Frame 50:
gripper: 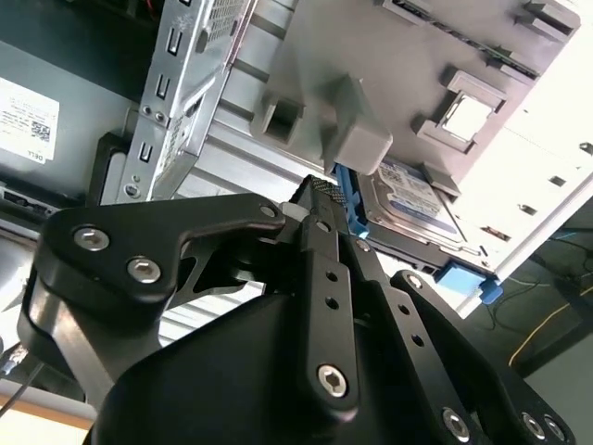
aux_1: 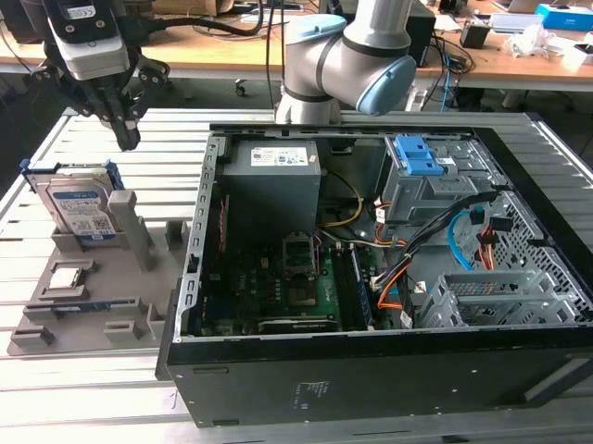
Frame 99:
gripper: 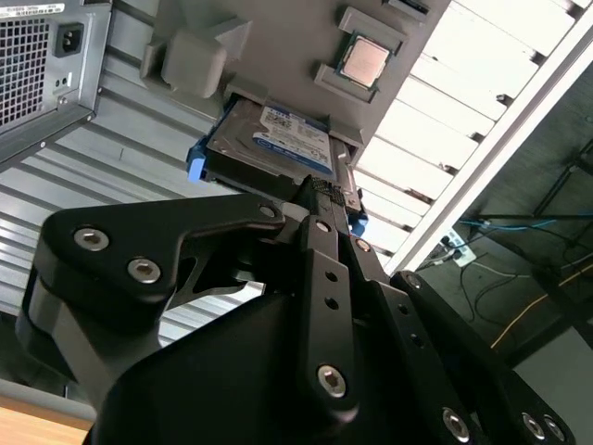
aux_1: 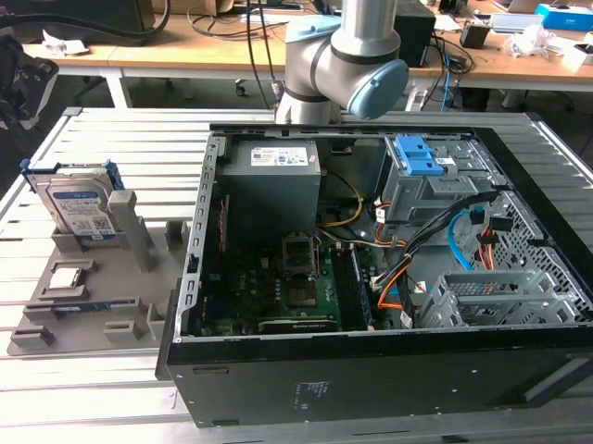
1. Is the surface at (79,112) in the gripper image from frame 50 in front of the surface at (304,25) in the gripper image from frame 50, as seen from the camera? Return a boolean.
True
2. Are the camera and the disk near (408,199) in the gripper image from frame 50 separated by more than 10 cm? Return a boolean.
True
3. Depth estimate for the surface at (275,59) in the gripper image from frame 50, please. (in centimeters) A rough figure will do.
Roughly 33 cm.
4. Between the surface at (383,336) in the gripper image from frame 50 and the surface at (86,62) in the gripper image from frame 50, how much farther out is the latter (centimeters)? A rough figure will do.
Around 12 cm, I think.
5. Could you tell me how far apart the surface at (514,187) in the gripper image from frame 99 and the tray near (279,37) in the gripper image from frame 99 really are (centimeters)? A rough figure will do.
About 125 cm apart.
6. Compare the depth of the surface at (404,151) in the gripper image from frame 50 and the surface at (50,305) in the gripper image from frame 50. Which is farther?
Probably the surface at (404,151) in the gripper image from frame 50.
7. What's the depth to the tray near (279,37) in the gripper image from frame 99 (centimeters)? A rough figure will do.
Somewhere near 31 cm.
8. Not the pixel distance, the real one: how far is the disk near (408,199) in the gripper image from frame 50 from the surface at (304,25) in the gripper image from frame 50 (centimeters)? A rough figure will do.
Roughly 17 cm.
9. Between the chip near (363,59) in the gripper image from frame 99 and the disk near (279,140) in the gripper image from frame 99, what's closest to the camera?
The closer one is the disk.
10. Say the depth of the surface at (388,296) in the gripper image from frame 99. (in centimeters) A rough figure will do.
Depth: 10 cm.
